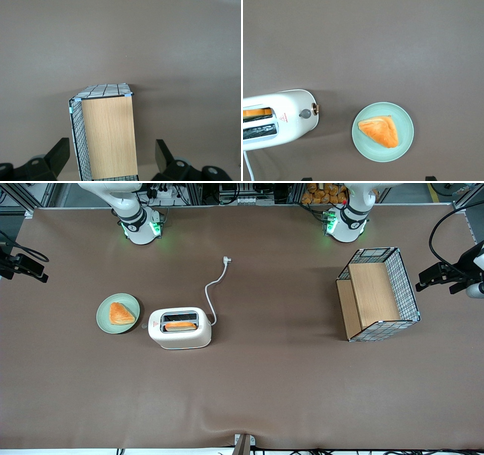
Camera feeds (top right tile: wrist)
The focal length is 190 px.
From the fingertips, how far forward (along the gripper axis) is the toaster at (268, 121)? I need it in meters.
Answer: 0.31
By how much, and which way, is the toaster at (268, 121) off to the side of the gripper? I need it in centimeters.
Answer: left 27
